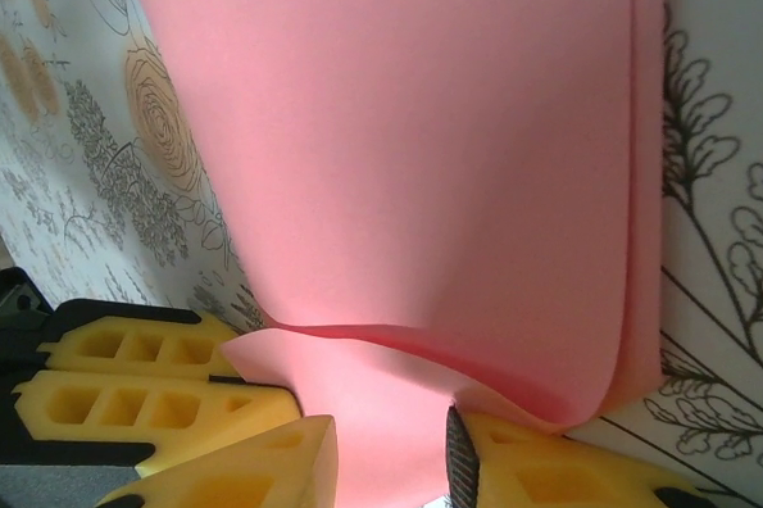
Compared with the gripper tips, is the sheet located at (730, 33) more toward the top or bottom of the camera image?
Top.
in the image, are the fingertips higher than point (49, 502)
Yes.
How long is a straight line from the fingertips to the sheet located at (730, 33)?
Approximately 79 millimeters.
